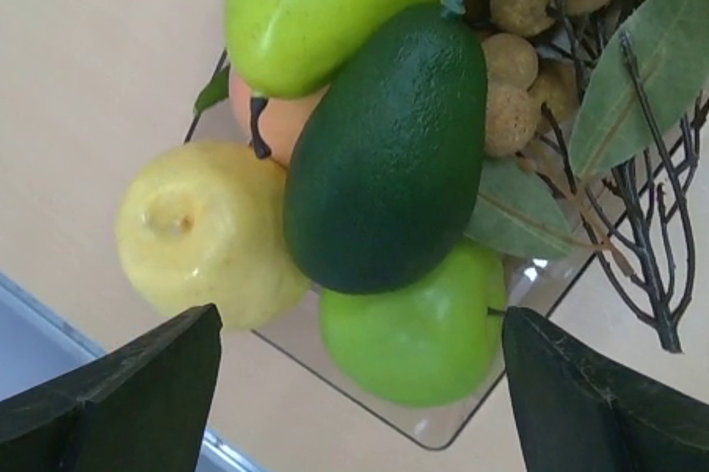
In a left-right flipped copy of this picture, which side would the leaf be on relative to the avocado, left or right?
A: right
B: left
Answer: B
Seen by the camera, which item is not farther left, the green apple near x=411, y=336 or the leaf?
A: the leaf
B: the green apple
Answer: A
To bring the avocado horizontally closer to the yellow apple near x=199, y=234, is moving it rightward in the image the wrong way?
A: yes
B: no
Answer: A
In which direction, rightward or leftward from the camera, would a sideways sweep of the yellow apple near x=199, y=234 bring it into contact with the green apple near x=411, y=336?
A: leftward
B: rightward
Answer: B
